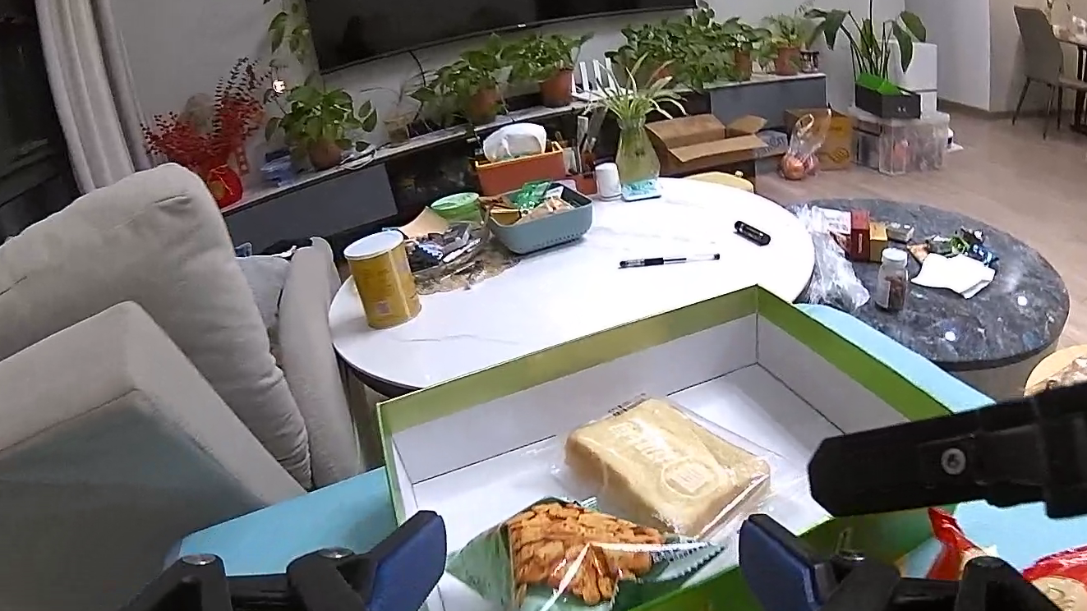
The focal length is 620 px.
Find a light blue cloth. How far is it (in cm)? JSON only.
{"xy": [278, 530], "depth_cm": 37.0}
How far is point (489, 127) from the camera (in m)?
2.112
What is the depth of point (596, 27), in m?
2.225
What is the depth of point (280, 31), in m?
1.787
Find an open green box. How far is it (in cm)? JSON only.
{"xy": [582, 345], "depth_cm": 39.2}
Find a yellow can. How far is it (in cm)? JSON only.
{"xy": [382, 283], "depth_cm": 79.1}
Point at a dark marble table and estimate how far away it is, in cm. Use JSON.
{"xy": [1001, 316], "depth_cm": 78.2}
